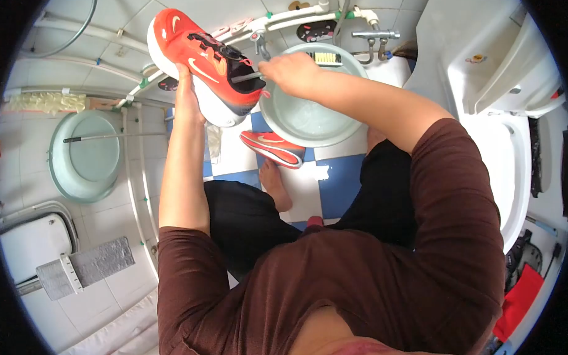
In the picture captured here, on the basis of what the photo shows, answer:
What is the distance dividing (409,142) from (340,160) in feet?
1.592

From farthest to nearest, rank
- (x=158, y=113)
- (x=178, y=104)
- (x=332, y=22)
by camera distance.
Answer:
(x=158, y=113), (x=332, y=22), (x=178, y=104)

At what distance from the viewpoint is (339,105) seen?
0.266m

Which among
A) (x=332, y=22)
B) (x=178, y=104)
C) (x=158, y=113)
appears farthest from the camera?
(x=158, y=113)

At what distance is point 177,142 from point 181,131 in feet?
0.072

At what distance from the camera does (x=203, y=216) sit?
0.326 meters

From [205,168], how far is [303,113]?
532 millimetres

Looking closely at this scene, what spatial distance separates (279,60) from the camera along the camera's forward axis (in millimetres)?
297

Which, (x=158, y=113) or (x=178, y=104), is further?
(x=158, y=113)

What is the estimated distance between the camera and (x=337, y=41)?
56.2 centimetres

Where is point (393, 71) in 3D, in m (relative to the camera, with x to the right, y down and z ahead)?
(0.463, -0.444, 0.615)

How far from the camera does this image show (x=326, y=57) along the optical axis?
0.313 m

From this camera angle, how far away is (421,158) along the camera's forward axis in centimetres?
19.8

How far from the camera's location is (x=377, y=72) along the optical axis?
2.086 feet

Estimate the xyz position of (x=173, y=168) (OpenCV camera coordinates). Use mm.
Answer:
(-194, -16, 296)

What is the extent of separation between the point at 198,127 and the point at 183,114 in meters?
0.041

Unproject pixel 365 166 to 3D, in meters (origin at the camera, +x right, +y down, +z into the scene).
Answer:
(0.187, -0.025, 0.412)

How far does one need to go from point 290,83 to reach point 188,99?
0.180m

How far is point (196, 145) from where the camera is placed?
0.316 m

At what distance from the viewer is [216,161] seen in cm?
83.3

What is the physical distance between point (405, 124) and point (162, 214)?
42.4 cm
